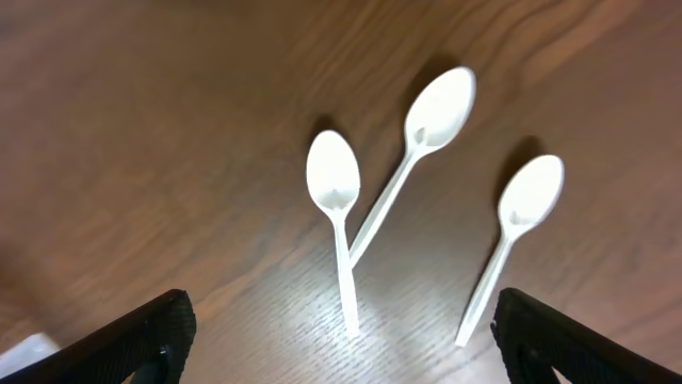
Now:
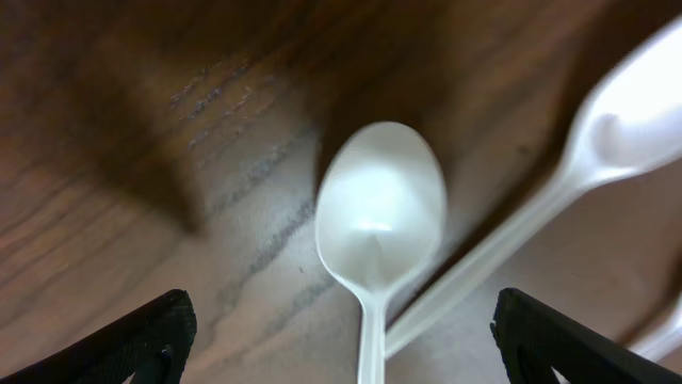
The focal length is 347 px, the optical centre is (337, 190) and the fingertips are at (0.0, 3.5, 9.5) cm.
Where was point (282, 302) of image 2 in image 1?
[298, 229]
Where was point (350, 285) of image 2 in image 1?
[326, 210]
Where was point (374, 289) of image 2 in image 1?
[337, 211]
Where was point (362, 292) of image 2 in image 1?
[332, 213]
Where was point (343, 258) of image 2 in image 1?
[322, 197]
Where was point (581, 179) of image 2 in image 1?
[417, 154]
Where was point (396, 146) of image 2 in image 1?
[335, 144]
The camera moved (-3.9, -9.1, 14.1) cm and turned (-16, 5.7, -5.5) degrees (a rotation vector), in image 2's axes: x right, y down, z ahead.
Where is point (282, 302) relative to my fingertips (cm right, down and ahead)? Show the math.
In image 1: (298, 229)
Lens distortion: small
Corrected for the turn = (298, 229) rotated by (16, -5.7, 5.5) degrees = (263, 126)
Parallax in y = 126 - 302 = -176 px
Pixels from centre = 126 - 190 = -64 px
Depth = (focal length * move down - pixels from centre * move ahead) / parallax = (347 * (-9.1) - (-64) * 14.1) / (-176) = (-3157.7 - (-902.4)) / (-176) = -2255.3 / (-176) = 12.8 cm
Right of the camera = (x - centre x) * depth / focal length = (282 - 337) * 12.8 / 347 = -2.0 cm
Down from the camera = (y - centre y) * depth / focal length = (302 - 190) * 12.8 / 347 = 4.1 cm
From the fingertips = (right, down, depth) - fingertips = (-2.0, 4.1, 12.8) - (0.0, 3.5, 9.5) = (-2.0, 0.6, 3.3) cm
Between the fingers? no
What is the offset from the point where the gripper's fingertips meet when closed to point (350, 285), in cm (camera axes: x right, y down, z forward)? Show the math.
In image 1: (326, 210)
Lens distortion: small
Corrected for the turn = (326, 210) rotated by (16, -5.7, 5.5) degrees = (293, 109)
Parallax in y = 109 - 285 = -176 px
Pixels from centre = 109 - 190 = -81 px
Depth = (focal length * move down - pixels from centre * move ahead) / parallax = (347 * (-9.1) - (-81) * 14.1) / (-176) = (-3157.7 - (-1142.1)) / (-176) = -2015.6 / (-176) = 11.5 cm
Right of the camera = (x - centre x) * depth / focal length = (350 - 337) * 11.5 / 347 = 0.4 cm
Down from the camera = (y - centre y) * depth / focal length = (285 - 190) * 11.5 / 347 = 3.1 cm
From the fingertips = (right, down, depth) - fingertips = (0.4, 3.1, 11.5) - (0.0, 3.5, 9.5) = (0.4, -0.4, 2.0) cm
Between the fingers? no
